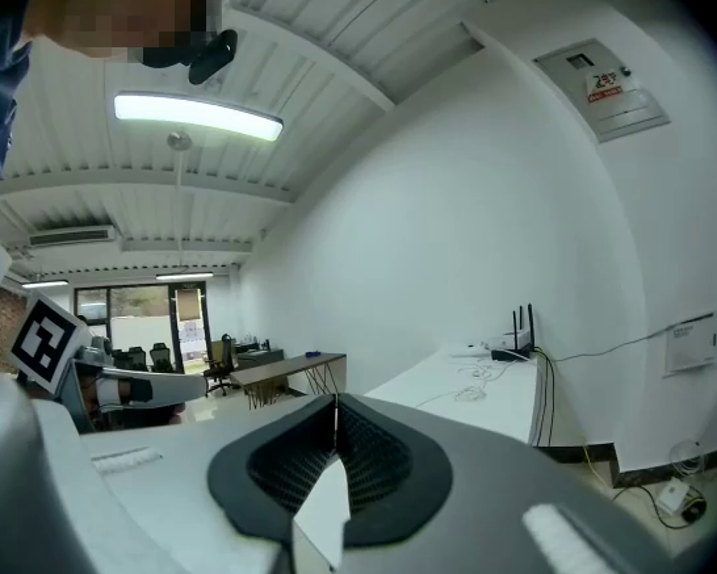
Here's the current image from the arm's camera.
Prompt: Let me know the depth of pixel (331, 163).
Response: ~1.809 meters.

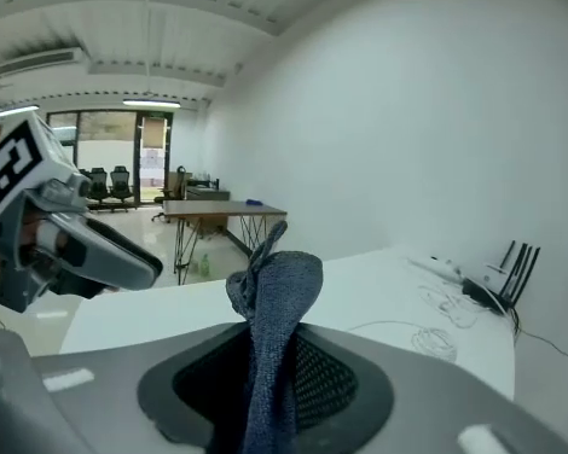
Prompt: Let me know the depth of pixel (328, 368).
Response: ~0.065 meters.

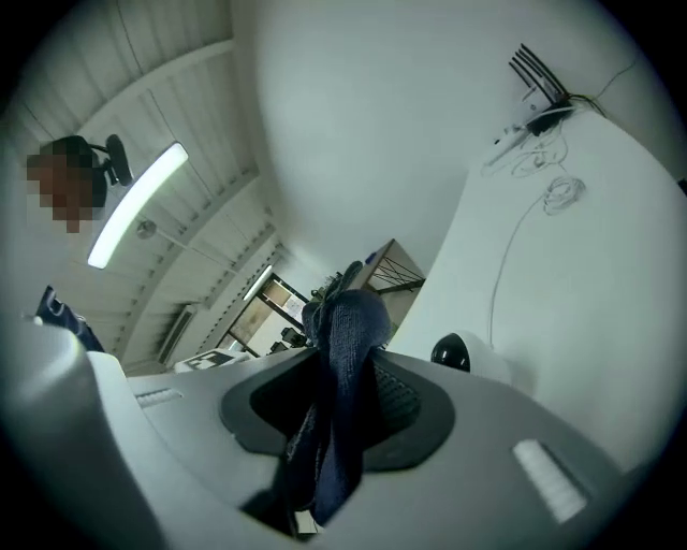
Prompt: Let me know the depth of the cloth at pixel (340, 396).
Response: ~0.077 meters.

